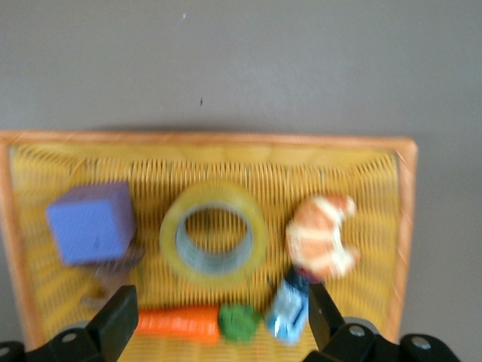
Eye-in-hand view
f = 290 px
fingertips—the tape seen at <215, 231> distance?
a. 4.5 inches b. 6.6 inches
b
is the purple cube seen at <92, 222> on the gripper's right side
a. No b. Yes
a
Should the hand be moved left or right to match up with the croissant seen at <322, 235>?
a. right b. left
a
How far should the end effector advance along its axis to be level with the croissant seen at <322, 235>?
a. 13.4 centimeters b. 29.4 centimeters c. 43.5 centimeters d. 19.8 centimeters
a
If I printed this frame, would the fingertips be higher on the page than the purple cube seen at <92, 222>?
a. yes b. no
b
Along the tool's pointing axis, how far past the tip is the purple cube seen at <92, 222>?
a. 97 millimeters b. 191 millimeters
a
